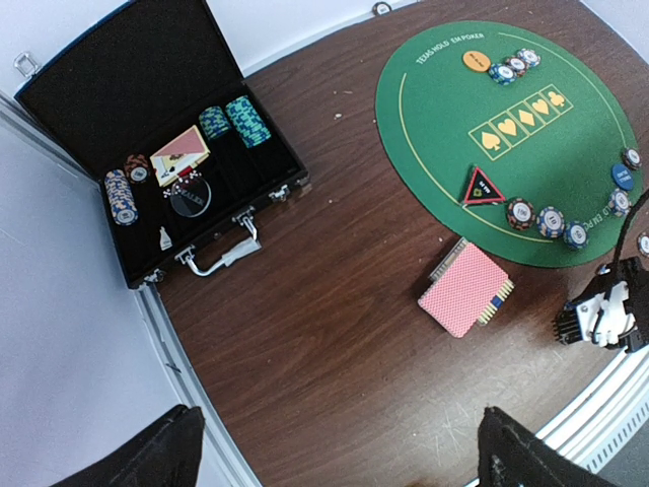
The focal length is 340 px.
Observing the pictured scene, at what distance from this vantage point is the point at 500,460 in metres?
0.077

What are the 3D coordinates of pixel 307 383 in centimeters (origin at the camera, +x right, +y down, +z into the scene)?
(-3.1, 15.7, 39.5)

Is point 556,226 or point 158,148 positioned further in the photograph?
point 158,148

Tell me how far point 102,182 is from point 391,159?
45.8 centimetres

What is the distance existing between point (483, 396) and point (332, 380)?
18.9 cm

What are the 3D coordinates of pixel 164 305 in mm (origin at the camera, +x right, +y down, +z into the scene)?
(-238, 73, 438)

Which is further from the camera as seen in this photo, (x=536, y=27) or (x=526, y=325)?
(x=536, y=27)

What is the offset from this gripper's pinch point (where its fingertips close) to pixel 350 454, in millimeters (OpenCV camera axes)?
(20, 191, 275)

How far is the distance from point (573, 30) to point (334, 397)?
846 mm

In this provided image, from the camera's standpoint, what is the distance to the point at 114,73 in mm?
360

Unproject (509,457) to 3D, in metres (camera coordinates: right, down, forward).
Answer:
(0.046, 0.053, 0.071)

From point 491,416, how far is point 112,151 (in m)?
0.574

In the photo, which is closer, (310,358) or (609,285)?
(609,285)

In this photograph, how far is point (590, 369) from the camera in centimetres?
35.6

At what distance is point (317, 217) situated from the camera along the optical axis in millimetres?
447

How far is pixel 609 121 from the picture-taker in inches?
17.31

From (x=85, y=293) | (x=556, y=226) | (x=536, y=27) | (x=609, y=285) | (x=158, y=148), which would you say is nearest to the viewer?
(x=609, y=285)

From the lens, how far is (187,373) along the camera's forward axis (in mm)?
427

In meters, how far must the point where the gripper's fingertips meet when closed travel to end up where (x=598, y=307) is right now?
0.318

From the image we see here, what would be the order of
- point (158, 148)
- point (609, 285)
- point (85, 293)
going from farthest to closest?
point (158, 148), point (85, 293), point (609, 285)

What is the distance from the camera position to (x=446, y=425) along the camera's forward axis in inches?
14.36

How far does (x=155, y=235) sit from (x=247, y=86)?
0.266m

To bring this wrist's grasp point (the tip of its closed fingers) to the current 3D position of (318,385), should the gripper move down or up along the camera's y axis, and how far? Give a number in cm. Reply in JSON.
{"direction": "down", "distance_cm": 10.6}

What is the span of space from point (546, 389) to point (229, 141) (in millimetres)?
555

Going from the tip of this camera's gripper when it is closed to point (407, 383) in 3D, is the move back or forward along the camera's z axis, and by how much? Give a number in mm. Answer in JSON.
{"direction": "forward", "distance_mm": 291}

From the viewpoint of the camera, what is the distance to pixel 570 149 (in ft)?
1.422

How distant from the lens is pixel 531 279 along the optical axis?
0.397 meters
